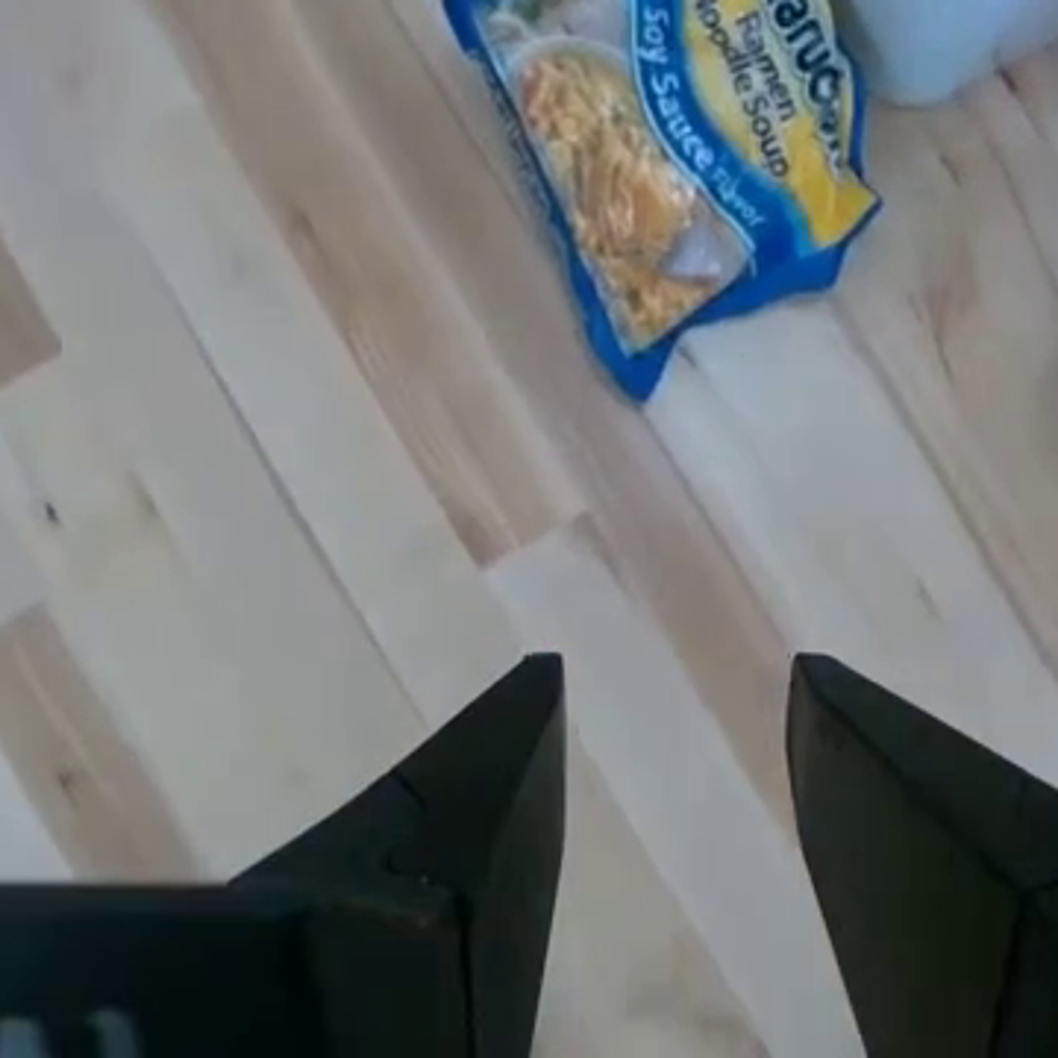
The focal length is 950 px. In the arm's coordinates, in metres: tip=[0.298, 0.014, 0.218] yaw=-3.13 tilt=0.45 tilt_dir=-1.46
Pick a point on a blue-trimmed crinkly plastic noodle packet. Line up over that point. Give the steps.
Blue-trimmed crinkly plastic noodle packet: pixel (680, 101)
Spot straight below the gripper: (650, 643)
Offset right in the picture ~ 0.011 m
Offset up in the picture ~ 0.178 m
Picture right, in the arm's axes = (cos(yaw), sin(yaw)) = (cos(-3.13), sin(-3.13)) = (-1.000, -0.012)
Picture up, in the arm's axes = (-sin(yaw), cos(yaw)) = (0.012, -1.000)
Move = offset right * picture right + offset up * picture up = 0.011 * (-1.000, -0.012) + 0.178 * (0.012, -1.000) = (-0.009, -0.178) m
Target = tip + move = (0.298, 0.014) + (-0.009, -0.178) = (0.289, -0.164) m
Distance to move = sqrt((-0.009)**2 + (-0.178)**2) = 0.178 m
Lined up already (within 0.02 m)? 0.178 >= 0.02, so no
